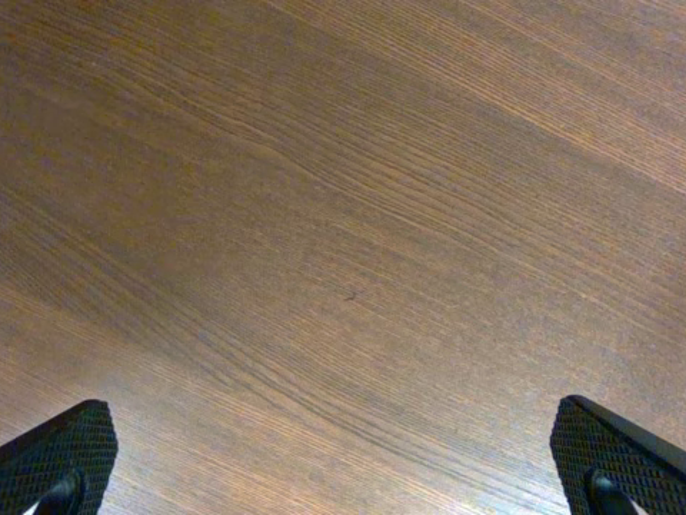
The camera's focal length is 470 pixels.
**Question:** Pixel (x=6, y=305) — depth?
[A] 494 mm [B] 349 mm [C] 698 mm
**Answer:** B

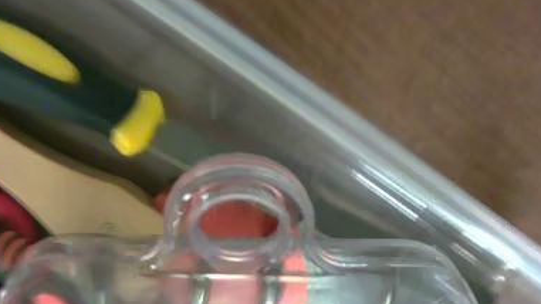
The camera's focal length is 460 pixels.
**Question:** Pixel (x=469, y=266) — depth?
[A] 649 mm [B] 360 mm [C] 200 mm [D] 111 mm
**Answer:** C

